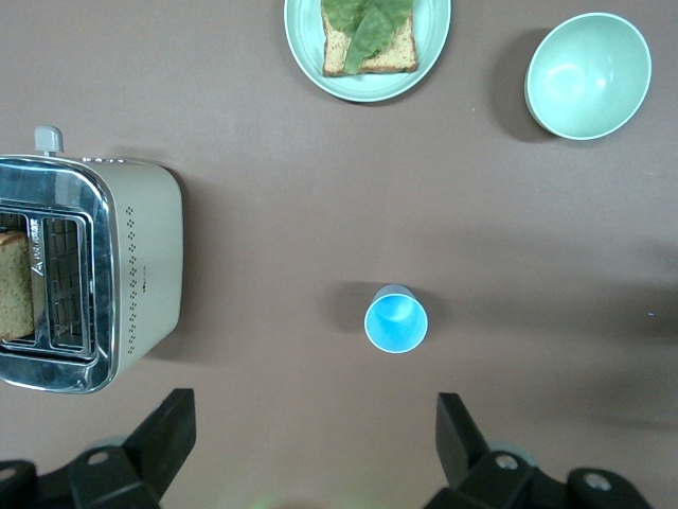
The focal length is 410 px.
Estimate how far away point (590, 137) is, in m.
0.475
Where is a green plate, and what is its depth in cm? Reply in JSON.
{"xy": [304, 32], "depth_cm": 50.6}
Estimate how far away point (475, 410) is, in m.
0.613
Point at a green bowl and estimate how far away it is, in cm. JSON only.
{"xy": [589, 71], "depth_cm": 49.5}
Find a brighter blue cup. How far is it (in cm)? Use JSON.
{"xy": [396, 320], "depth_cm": 56.9}
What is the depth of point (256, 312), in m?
0.599
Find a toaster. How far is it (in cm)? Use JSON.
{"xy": [100, 220], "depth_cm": 40.0}
